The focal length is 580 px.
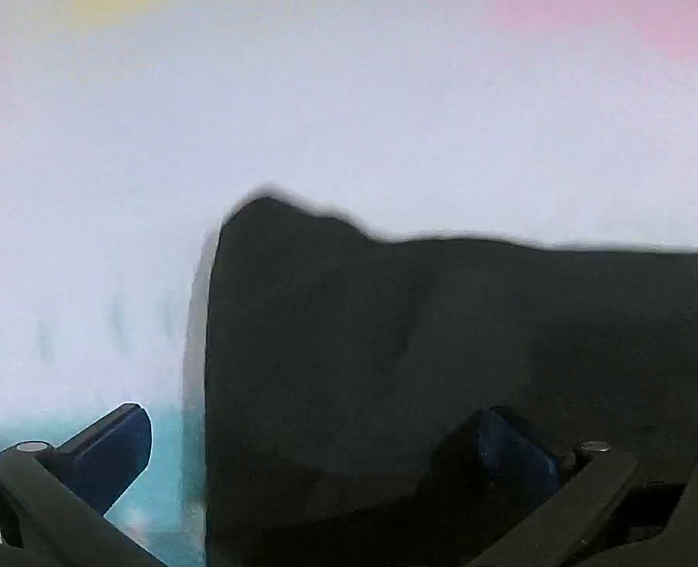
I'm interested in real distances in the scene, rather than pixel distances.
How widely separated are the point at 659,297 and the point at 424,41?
0.205 metres

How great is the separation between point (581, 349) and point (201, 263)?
133 millimetres

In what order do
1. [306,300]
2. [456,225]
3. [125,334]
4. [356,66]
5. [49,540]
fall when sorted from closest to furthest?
[49,540] → [306,300] → [125,334] → [456,225] → [356,66]

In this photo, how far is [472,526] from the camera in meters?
0.131

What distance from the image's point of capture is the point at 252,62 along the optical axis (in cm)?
28.9

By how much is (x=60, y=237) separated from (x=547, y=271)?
185 mm

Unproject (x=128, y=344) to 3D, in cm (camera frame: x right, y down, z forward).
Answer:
(-7.4, 2.1, 18.2)

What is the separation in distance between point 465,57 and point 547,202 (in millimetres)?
115

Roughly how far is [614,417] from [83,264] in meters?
0.191

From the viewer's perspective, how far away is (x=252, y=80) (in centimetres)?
27.9

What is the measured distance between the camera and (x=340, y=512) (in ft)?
0.437

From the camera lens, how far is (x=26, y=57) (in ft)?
1.011

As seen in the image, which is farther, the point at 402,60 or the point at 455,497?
the point at 402,60

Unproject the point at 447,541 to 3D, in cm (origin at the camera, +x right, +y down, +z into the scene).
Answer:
(2.5, 6.3, 13.0)

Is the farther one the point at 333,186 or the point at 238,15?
the point at 238,15

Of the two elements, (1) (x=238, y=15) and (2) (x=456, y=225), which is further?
(1) (x=238, y=15)

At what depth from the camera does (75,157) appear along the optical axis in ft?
0.799

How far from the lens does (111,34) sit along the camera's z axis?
31.8cm

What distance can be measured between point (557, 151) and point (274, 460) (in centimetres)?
18.9

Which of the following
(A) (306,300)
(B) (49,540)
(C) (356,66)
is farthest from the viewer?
(C) (356,66)

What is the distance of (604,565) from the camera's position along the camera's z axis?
0.060m

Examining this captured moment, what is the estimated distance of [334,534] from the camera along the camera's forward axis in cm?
13.0

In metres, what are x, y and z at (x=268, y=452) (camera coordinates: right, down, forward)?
(-0.020, 0.043, 0.140)
